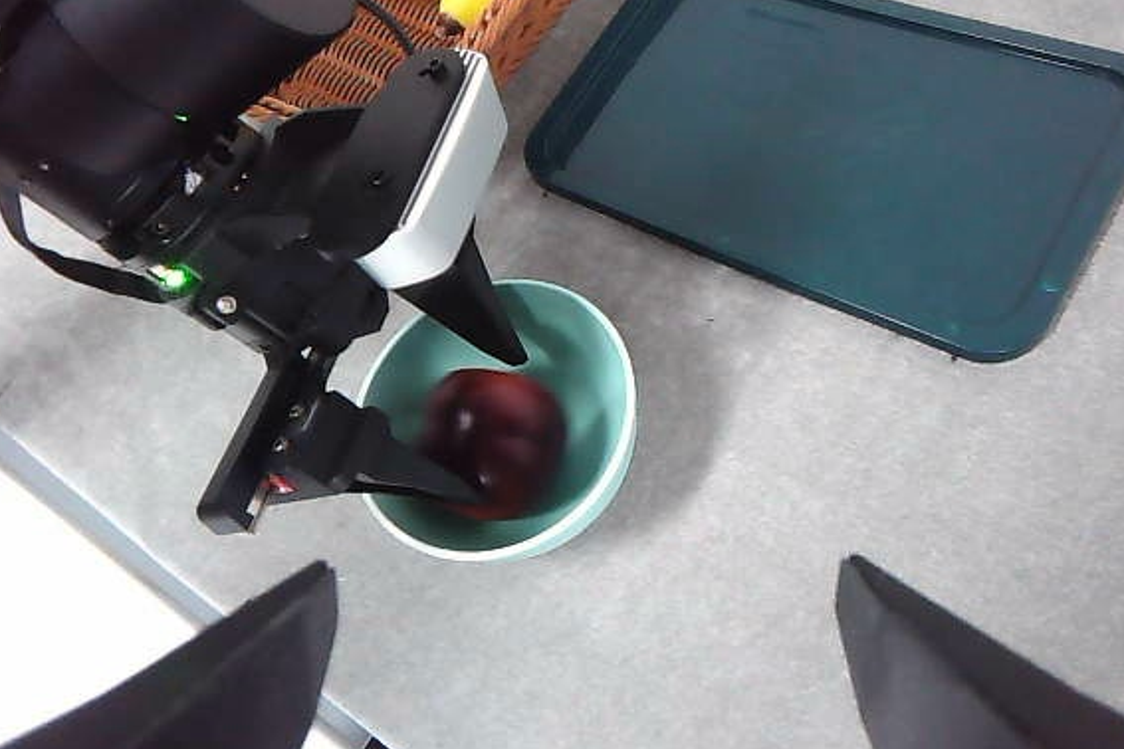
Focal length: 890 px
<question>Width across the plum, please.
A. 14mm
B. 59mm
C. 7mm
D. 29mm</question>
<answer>B</answer>
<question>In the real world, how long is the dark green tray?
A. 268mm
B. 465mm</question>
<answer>A</answer>
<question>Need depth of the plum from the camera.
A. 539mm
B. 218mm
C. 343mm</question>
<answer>C</answer>
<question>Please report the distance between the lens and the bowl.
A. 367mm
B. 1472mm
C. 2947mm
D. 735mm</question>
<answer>A</answer>
